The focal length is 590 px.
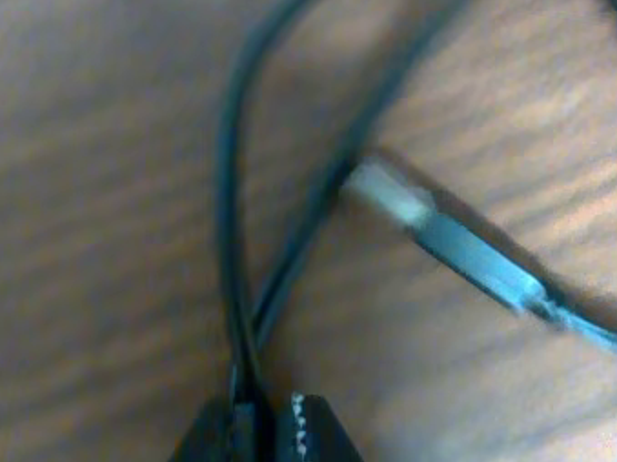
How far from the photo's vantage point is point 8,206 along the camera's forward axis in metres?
0.096

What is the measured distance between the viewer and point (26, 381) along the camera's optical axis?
9.4 centimetres

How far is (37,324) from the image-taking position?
95 mm

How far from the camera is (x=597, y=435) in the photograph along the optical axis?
108 millimetres

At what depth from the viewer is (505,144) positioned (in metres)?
0.109

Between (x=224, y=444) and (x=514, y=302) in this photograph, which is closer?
(x=224, y=444)

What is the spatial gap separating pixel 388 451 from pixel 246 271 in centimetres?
3.9

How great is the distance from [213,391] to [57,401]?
0.026 meters

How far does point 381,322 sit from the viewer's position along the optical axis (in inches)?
4.07

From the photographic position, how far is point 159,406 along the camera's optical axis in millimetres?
97

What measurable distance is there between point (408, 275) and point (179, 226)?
0.133ft

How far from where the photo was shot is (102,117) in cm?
9.9

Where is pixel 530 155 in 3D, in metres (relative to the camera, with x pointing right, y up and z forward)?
(0.040, 0.014, 0.110)

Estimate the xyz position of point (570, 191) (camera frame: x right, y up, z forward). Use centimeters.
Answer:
(4.7, 0.7, 11.0)

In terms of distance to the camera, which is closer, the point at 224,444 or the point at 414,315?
the point at 224,444

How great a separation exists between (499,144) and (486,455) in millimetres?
55

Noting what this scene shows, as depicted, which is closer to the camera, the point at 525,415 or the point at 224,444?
the point at 224,444

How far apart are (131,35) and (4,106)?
2.5 cm

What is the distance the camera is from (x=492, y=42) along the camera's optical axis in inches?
4.34

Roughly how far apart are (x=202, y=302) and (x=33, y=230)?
31mm

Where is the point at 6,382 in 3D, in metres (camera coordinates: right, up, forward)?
(-0.050, -0.025, 0.094)
